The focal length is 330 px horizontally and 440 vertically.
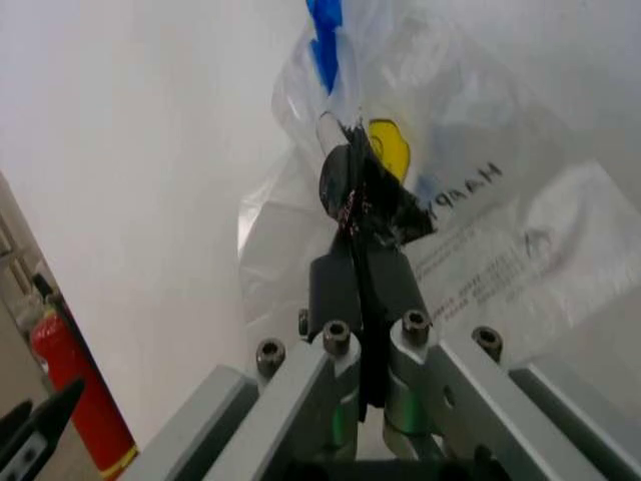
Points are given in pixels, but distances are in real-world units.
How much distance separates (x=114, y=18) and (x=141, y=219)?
258 mm

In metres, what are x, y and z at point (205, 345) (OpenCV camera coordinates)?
(-0.223, 0.153, 0.657)

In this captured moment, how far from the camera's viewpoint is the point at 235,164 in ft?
1.711

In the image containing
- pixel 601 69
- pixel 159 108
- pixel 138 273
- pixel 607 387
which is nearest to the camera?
pixel 601 69

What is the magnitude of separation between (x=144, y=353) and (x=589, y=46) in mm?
850

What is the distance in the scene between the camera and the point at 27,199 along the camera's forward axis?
0.699 meters

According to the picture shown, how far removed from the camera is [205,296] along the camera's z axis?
62.0 centimetres

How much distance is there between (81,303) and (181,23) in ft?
1.809

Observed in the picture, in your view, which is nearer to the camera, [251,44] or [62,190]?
[251,44]

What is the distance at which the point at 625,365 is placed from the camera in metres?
0.425

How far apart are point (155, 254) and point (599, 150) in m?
0.697

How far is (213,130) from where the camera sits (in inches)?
20.35

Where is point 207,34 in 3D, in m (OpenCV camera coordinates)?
(-0.160, -0.232, 0.477)

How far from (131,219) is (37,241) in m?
0.294

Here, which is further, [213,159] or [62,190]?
[62,190]

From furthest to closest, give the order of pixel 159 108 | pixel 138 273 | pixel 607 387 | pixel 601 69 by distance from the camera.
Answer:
pixel 138 273, pixel 159 108, pixel 607 387, pixel 601 69

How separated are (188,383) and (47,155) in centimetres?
44.9

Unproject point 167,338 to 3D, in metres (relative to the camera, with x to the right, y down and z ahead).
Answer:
(-0.314, 0.149, 0.686)

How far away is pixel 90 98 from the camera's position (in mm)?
575

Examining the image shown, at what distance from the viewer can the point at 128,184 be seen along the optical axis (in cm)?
60.2

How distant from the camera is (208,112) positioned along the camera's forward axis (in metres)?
0.512

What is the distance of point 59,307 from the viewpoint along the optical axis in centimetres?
78.1

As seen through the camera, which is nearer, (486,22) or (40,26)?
(486,22)
